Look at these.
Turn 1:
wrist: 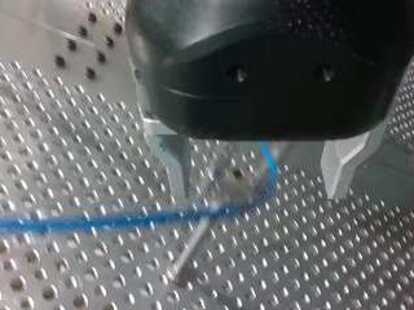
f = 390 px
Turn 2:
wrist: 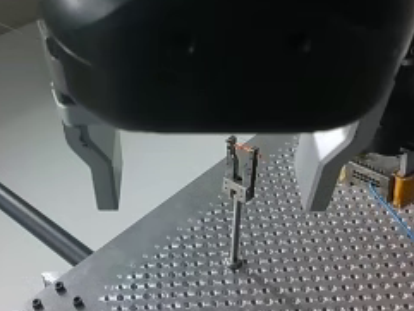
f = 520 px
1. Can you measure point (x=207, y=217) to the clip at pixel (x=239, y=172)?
That's roughly 15.6 centimeters.
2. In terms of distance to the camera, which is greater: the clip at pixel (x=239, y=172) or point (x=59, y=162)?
Point (x=59, y=162) is further away.
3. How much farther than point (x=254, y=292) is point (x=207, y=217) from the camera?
It's 9.5 centimeters farther away.
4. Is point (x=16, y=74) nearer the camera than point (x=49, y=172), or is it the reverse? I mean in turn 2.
Closer: point (x=49, y=172)
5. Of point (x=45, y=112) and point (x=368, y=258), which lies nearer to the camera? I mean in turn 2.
Going with point (x=368, y=258).
